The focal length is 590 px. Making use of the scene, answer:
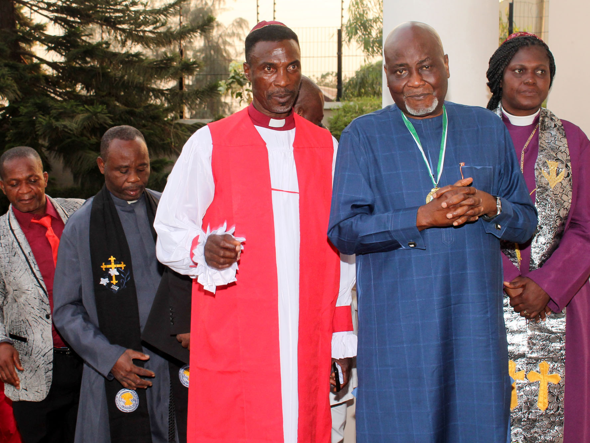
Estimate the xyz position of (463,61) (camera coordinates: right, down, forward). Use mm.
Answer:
(1231, -1168, 4308)

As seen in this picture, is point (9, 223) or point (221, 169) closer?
point (221, 169)

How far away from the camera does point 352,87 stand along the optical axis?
50.0 feet

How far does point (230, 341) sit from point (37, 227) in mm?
2059

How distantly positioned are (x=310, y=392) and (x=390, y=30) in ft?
9.46

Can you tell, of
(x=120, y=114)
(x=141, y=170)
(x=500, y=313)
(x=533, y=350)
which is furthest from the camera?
(x=120, y=114)

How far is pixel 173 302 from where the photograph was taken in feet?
10.2

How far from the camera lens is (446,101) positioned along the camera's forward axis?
2.96 meters

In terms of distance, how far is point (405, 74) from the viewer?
263 centimetres

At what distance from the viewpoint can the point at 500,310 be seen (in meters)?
2.54

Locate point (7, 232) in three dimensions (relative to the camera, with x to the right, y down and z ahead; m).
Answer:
(-1.95, 0.08, 4.00)

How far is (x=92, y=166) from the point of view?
33.9ft

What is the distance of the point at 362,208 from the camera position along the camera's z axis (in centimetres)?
256

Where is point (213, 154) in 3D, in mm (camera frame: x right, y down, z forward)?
(-401, -328, 2889)

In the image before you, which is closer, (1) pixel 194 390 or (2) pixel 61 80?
(1) pixel 194 390

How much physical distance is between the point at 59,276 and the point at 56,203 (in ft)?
3.14

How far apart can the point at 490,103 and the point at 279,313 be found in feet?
5.68

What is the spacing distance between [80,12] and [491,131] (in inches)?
433

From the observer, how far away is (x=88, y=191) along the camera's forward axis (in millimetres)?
11291

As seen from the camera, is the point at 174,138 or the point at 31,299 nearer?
the point at 31,299

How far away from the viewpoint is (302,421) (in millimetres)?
2783

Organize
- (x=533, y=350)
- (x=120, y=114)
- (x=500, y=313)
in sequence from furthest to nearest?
1. (x=120, y=114)
2. (x=533, y=350)
3. (x=500, y=313)

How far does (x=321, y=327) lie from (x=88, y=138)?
8.95 metres
